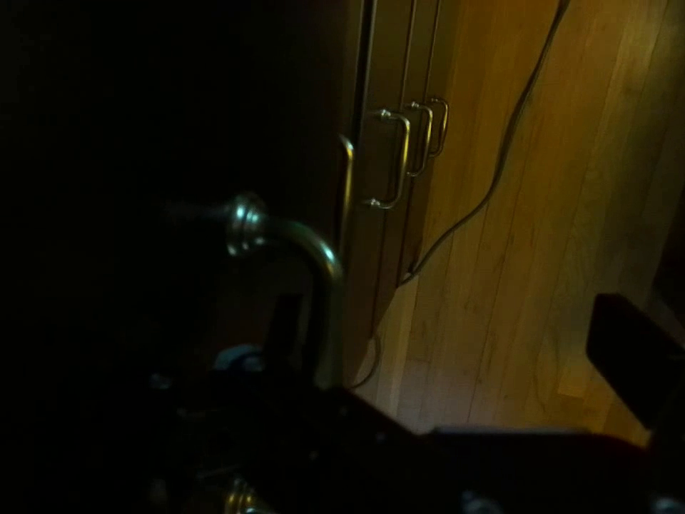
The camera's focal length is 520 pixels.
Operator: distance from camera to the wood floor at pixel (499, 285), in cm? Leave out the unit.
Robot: 126.1
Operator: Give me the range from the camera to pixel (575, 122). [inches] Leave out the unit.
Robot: 43.3
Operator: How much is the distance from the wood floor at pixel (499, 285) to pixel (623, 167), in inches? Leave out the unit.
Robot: 14.6
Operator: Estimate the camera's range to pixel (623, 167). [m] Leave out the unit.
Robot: 1.099
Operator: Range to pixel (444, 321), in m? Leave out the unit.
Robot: 1.332
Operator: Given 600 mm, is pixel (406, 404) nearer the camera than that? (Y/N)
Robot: N.
